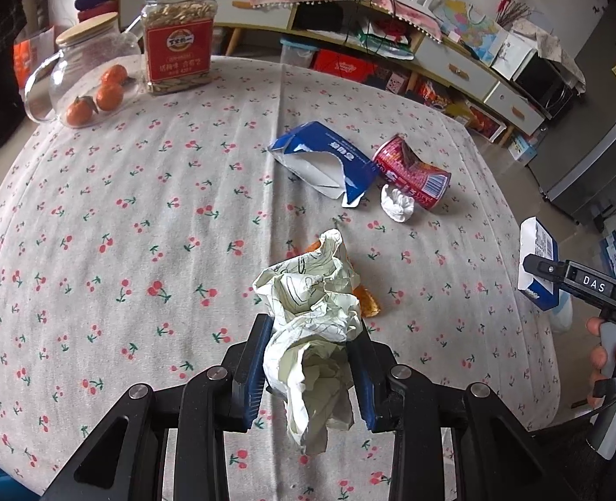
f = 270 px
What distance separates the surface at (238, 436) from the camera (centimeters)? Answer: About 13.3 centimeters
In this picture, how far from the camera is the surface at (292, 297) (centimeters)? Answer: About 9.9 centimeters
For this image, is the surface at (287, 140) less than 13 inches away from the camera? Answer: Yep
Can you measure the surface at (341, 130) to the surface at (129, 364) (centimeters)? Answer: About 31.9 centimeters
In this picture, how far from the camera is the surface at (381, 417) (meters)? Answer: About 0.061 meters
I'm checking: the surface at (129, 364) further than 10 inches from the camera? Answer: Nope
